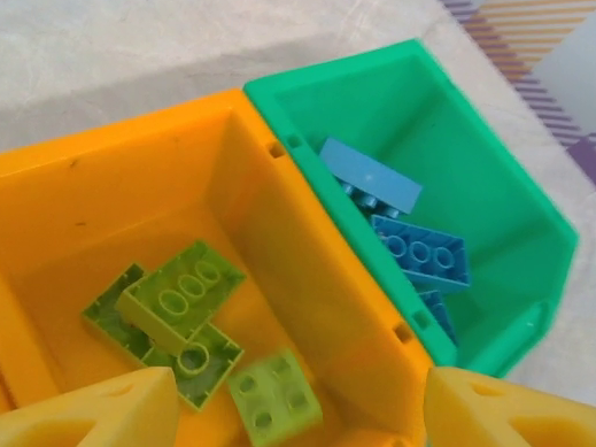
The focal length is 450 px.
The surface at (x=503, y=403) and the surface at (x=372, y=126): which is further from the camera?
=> the surface at (x=372, y=126)
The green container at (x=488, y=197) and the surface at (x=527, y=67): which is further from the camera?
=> the surface at (x=527, y=67)
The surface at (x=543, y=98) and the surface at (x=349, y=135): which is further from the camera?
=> the surface at (x=543, y=98)
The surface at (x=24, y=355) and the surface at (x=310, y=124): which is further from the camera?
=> the surface at (x=310, y=124)
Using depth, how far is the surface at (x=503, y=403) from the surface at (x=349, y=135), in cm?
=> 22.7 centimeters
